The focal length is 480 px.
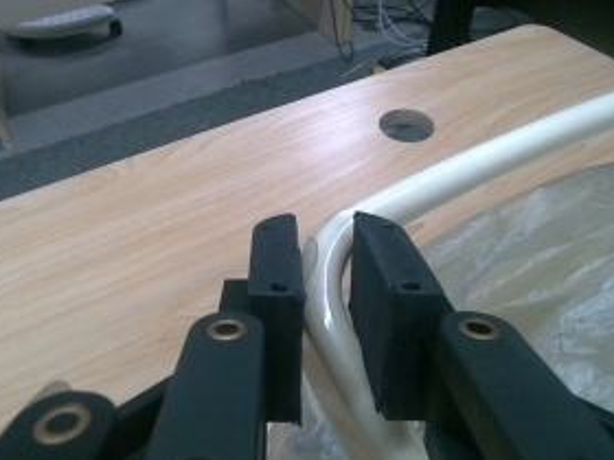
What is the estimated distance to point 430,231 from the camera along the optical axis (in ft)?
1.165

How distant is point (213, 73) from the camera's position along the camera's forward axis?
1550 mm

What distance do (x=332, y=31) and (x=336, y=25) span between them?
48 millimetres

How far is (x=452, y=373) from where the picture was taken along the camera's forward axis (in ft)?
0.221

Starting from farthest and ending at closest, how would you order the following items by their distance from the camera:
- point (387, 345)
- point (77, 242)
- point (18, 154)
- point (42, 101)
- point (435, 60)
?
point (42, 101) > point (18, 154) > point (435, 60) > point (77, 242) > point (387, 345)

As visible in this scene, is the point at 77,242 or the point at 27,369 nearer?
the point at 27,369

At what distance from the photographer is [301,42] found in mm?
1667

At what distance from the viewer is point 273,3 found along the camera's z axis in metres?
1.866

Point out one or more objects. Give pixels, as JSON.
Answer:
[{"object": "crinkly see-through bag", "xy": [599, 250]}]

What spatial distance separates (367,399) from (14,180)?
4.589 ft

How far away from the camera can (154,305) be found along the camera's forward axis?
12.31 inches

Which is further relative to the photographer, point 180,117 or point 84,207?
point 180,117

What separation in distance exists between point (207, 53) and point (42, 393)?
154.8cm

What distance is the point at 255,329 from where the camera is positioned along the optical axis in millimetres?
70

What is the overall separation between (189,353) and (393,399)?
0.121ft

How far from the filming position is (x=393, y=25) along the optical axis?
5.629 ft

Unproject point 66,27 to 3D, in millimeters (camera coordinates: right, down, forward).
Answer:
(-859, -726, 1637)

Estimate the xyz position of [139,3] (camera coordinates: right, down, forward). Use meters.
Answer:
(-0.685, -0.927, 1.890)
